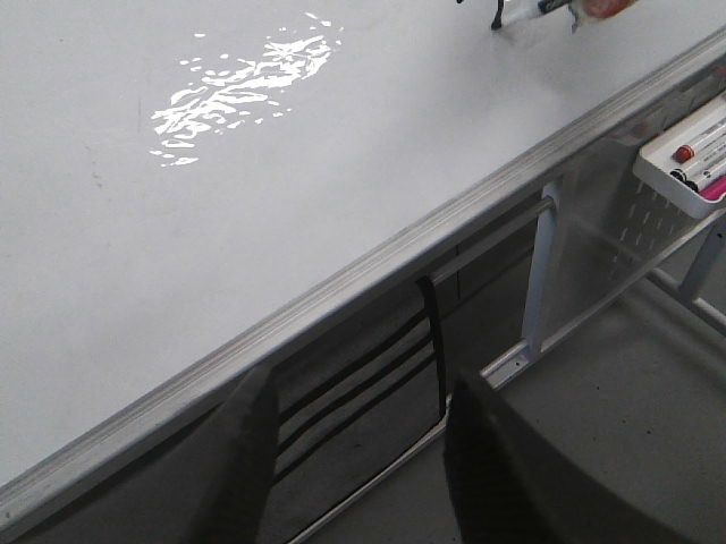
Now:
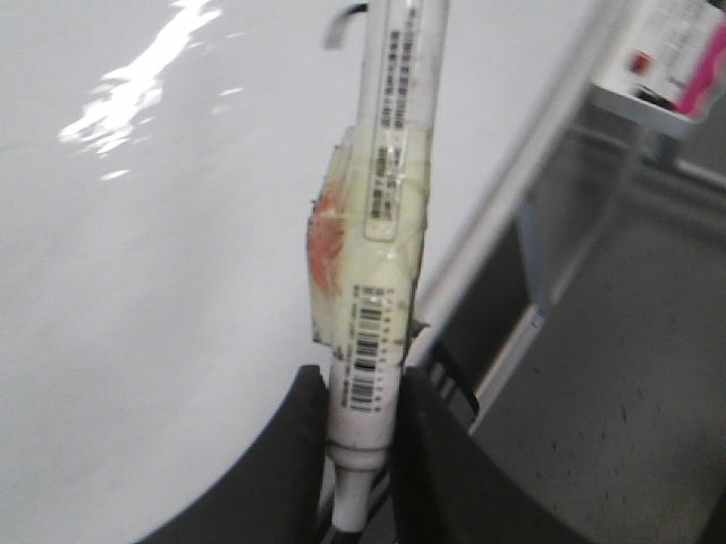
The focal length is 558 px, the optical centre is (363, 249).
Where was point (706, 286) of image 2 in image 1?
[687, 420]
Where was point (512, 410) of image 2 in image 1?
hidden
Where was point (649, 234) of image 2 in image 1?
[649, 355]
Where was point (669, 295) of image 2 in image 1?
[650, 416]
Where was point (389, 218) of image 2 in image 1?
out of view
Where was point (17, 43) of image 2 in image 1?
out of view
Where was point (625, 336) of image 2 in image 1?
[597, 438]
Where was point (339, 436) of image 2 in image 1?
moved
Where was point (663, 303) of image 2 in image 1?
[641, 421]
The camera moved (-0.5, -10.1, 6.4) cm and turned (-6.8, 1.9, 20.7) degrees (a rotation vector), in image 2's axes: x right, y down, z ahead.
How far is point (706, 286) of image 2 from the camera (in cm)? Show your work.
In image 1: (687, 420)
Lens distortion: small
Corrected for the turn = (687, 420) rotated by (6.8, -1.9, -20.7) degrees = (684, 232)
Shift in y = 232 - 286 = -54 px
Pixels from centre = 232 - 249 = -17 px
Depth = (focal length * move down - pixels from centre * move ahead) / shift = (558 * (-10.1) - (-17) * 6.4) / (-54) = (-5635.8 - (-108.8)) / (-54) = -5527 / (-54) = 102.4 cm
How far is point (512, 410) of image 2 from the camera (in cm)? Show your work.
In image 1: hidden, so can't triangulate
Depth by eye ≈ 103.9 cm
